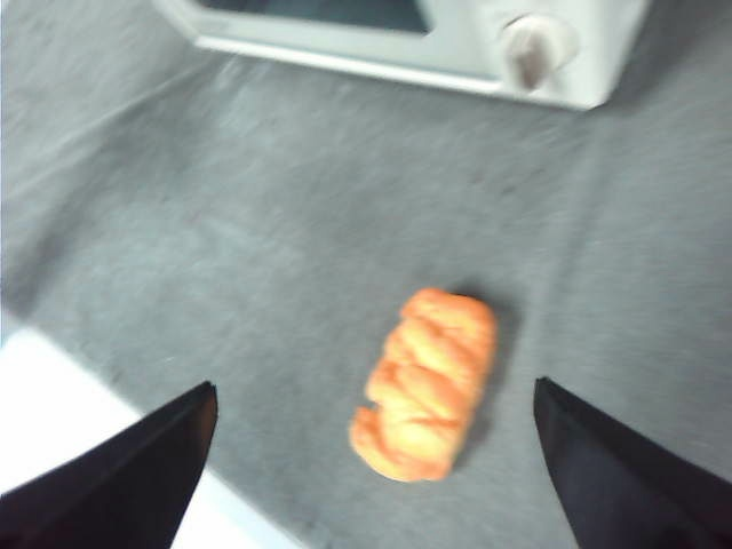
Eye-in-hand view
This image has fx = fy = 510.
Prompt: State whether the bread at pixel (429, 381) appears left or right of the gripper. Return JSON.
Response: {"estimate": "right"}

